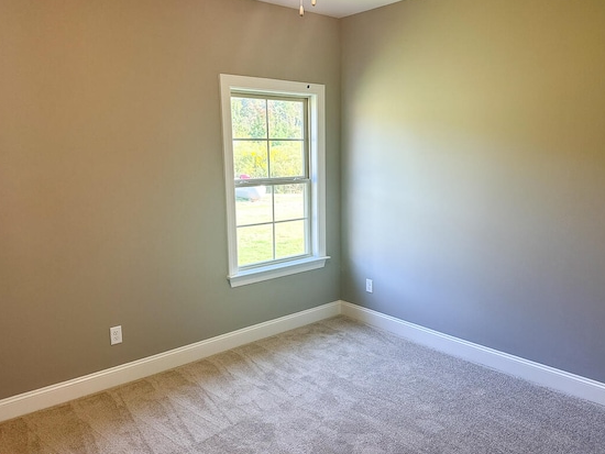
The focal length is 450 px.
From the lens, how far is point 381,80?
11.9 feet

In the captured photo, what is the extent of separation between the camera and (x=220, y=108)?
10.5 feet

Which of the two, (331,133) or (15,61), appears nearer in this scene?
(15,61)

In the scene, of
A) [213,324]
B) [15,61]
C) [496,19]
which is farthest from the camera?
[213,324]

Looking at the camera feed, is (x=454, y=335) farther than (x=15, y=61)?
Yes

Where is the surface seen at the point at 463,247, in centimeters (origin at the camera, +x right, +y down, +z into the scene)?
(115, 15, 324)

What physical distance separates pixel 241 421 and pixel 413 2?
10.0 ft

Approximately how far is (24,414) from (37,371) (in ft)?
0.81

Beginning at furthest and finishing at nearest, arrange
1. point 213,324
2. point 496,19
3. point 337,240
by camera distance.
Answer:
point 337,240 > point 213,324 > point 496,19

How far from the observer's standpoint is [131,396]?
2.83 meters

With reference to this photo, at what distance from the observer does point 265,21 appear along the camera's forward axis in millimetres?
3368

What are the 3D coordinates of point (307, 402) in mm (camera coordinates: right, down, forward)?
(30, 1053, 2722)

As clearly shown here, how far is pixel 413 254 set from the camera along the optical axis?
3566mm

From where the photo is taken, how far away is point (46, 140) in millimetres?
2568

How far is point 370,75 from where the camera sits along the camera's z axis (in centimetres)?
368

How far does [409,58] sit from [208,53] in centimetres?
148

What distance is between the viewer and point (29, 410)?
2654 millimetres

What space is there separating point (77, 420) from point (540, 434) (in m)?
2.54

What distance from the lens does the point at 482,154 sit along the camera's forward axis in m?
3.05

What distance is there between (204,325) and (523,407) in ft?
7.06

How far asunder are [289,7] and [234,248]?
6.25ft

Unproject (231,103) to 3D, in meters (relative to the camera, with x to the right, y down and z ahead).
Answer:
(-0.52, -0.91, 3.34)

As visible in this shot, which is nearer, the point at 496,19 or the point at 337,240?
the point at 496,19
